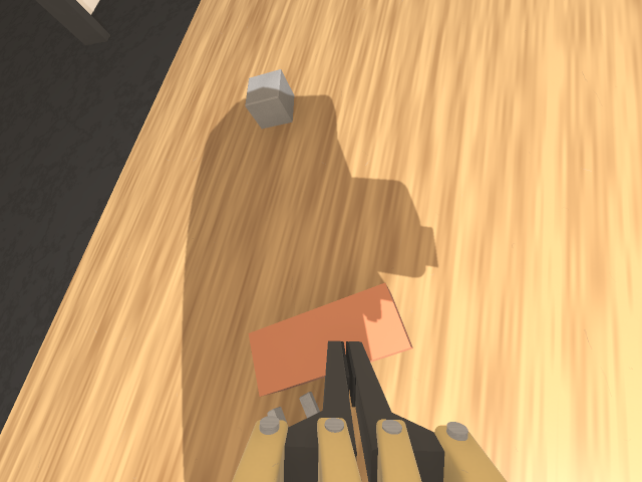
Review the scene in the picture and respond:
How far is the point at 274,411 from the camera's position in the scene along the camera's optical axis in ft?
0.472

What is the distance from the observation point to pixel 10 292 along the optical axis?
142.4 centimetres

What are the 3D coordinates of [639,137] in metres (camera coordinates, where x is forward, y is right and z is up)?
(0.163, 0.171, 0.056)

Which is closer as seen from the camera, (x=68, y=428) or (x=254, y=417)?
(x=254, y=417)

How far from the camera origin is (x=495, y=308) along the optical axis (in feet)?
0.515

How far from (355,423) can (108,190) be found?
168.9cm

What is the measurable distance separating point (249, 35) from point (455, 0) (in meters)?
0.190

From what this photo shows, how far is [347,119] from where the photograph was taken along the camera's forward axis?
229 millimetres

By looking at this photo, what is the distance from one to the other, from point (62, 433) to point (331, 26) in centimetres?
38.2

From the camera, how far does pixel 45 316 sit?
1.295 meters

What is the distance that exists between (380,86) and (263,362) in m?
0.207

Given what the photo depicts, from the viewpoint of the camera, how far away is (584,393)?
0.135 meters

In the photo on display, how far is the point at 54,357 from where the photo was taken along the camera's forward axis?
0.240m

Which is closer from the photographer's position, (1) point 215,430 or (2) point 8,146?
(1) point 215,430

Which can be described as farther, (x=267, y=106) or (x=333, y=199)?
(x=267, y=106)

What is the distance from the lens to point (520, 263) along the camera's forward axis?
160mm

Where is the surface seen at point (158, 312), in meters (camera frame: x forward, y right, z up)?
(0.223, -0.119, -0.053)
